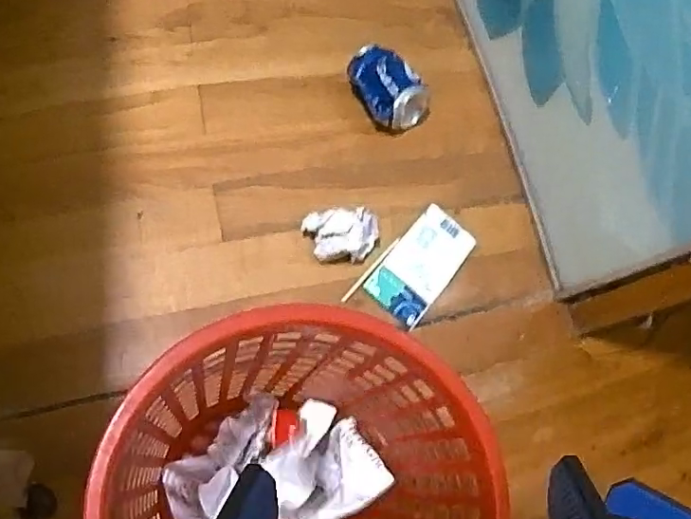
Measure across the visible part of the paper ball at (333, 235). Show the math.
Real size: about 8.1 cm
Edge pixels: (305, 237), (378, 233)
Size in pixels = sqrt((378 - 305)^2 + (237 - 233)^2) = 73 px
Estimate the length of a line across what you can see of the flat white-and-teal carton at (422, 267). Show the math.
Real size: about 8.0 cm
Edge pixels: (393, 242), (445, 287)
Size in pixels = sqrt((445 - 393)^2 + (287 - 242)^2) = 69 px
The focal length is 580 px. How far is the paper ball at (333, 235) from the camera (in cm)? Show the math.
Distance from the camera = focal length * real size / size in pixels = 580 * 8.1 / 73 = 64.4 cm
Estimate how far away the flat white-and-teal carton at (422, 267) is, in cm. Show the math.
Distance from the camera = focal length * real size / size in pixels = 580 * 8.0 / 69 = 67.2 cm
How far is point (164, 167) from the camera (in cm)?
57.8
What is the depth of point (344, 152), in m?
0.66
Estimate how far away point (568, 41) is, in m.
0.61
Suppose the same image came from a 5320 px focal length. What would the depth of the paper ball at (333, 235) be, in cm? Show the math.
Distance from the camera = focal length * real size / size in pixels = 5320 * 8.1 / 73 = 590.3 cm
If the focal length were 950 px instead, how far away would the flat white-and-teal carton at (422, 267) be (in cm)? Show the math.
Distance from the camera = focal length * real size / size in pixels = 950 * 8.0 / 69 = 110.1 cm
